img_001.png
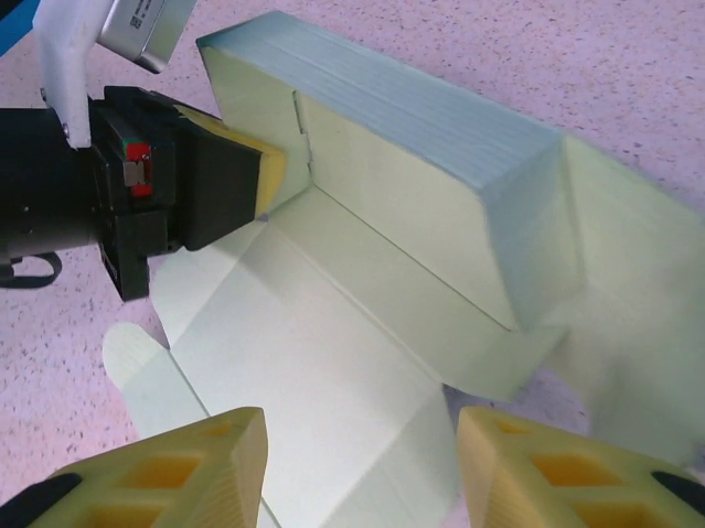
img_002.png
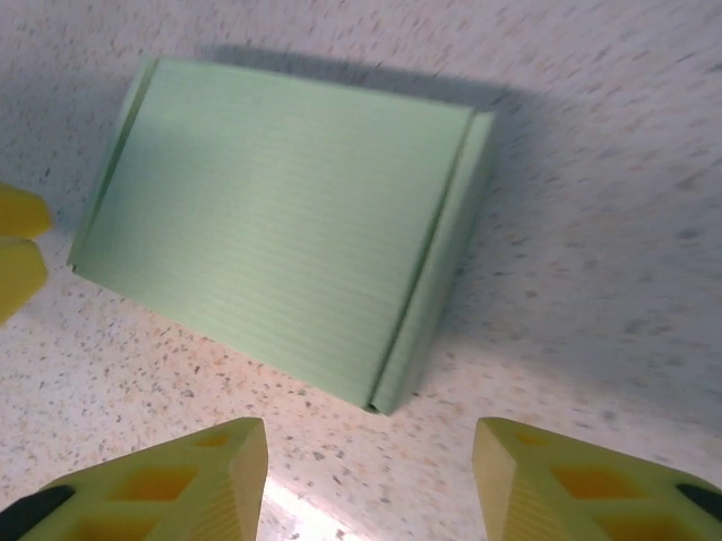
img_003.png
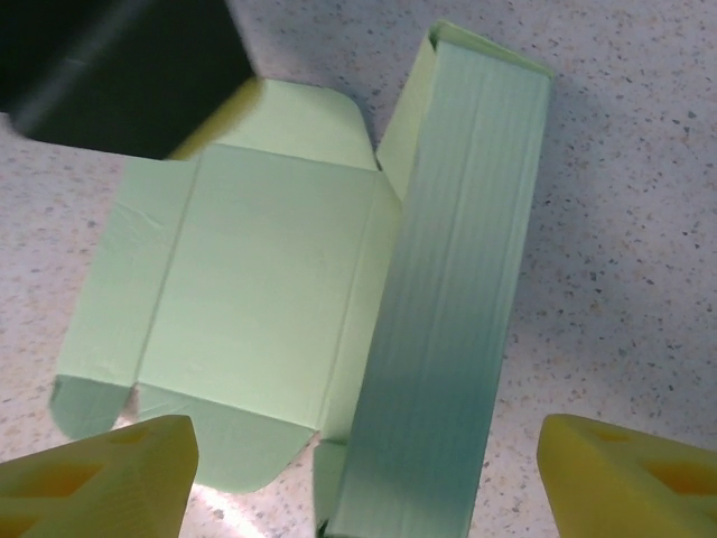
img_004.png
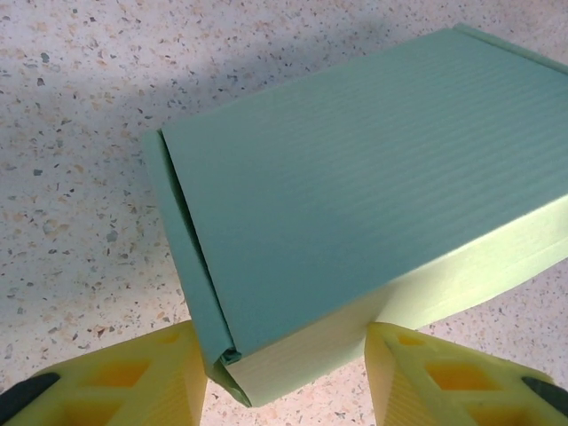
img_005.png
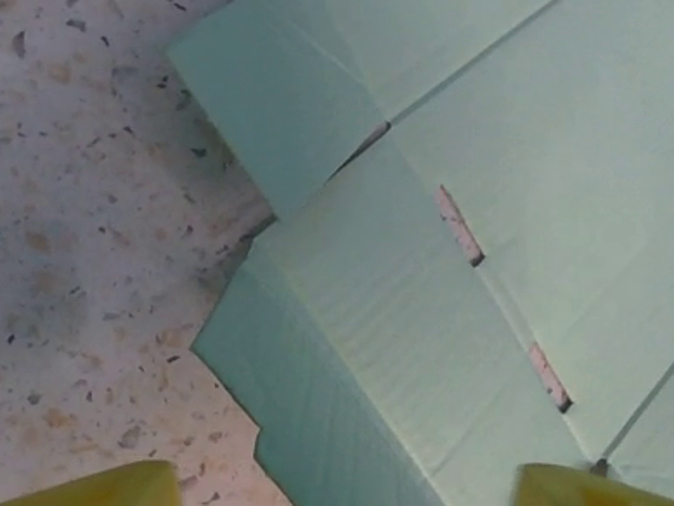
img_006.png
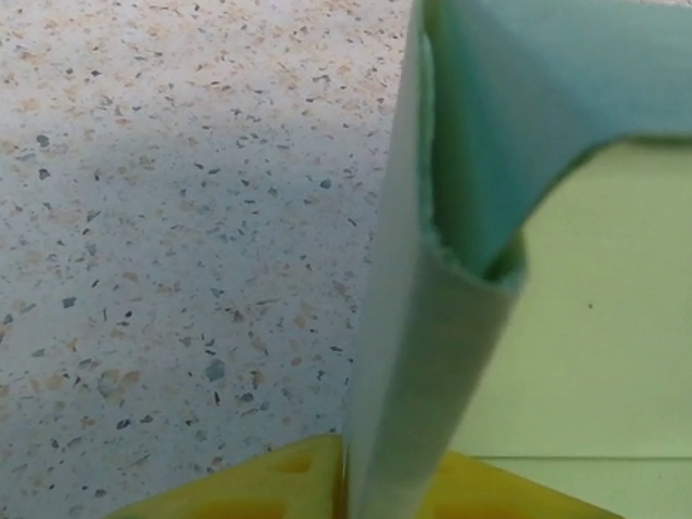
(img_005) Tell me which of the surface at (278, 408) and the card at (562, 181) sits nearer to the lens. the surface at (278, 408)
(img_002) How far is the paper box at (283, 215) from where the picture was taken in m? around 0.157 metres
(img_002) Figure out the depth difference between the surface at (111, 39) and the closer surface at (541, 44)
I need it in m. around 0.088 metres
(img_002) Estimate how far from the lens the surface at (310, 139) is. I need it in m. around 0.158 metres
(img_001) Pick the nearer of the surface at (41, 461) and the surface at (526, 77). the surface at (41, 461)
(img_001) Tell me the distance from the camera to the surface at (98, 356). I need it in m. around 0.303 metres
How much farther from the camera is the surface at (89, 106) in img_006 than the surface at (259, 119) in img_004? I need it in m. 0.047 metres
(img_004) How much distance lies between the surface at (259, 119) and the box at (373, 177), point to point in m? around 0.049 metres
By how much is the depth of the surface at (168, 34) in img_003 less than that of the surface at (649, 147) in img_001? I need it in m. 0.192 metres
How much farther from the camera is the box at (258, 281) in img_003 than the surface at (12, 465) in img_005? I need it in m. 0.122 metres
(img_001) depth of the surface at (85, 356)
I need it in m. around 0.305 metres
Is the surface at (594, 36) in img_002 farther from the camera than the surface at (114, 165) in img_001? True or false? true
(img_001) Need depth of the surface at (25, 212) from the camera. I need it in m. around 0.155 metres
